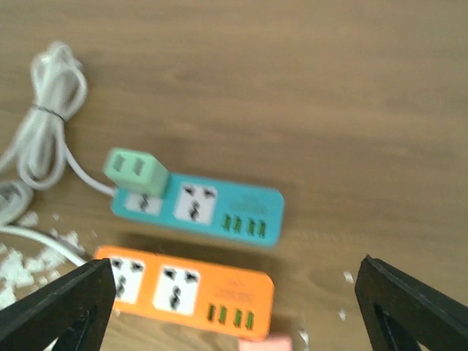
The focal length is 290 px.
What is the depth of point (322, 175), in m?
0.290
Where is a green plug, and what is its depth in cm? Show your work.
Location: (135, 171)
Opposite edges: (104, 165), (167, 178)
Size in the image = √((167 − 104)² + (178 − 165)²) = 64 px
Physical size ≈ 5.2 cm
Depth = focal length × physical size ÷ size in the image = 290 × 5.2 ÷ 64 = 23.6 cm
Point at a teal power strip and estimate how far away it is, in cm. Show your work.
Location: (227, 210)
Opposite edges: (117, 193), (281, 219)
Size in the image = √((281 − 117)² + (219 − 193)²) = 166 px
Physical size ≈ 15.6 cm
Depth = focal length × physical size ÷ size in the image = 290 × 15.6 ÷ 166 = 27.3 cm
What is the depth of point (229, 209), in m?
0.256
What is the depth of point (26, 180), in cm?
30.0
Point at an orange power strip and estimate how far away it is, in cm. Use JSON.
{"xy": [202, 295], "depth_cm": 23.2}
